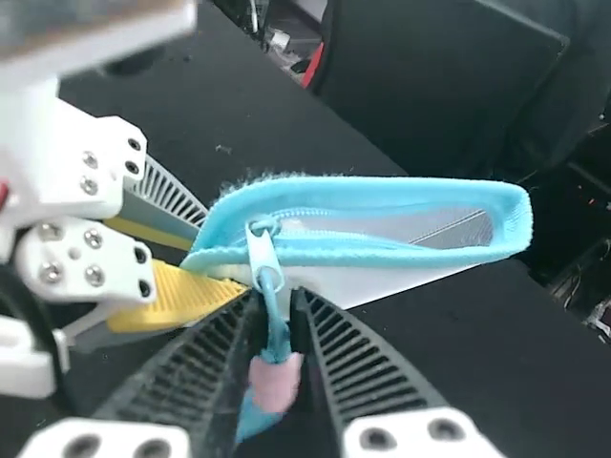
Looking through the camera, point (567, 243) is about 1.347 m away.
Looking through the camera, point (584, 430) is about 0.344 m away.
Looking through the camera, point (574, 378) is about 0.374 m away.
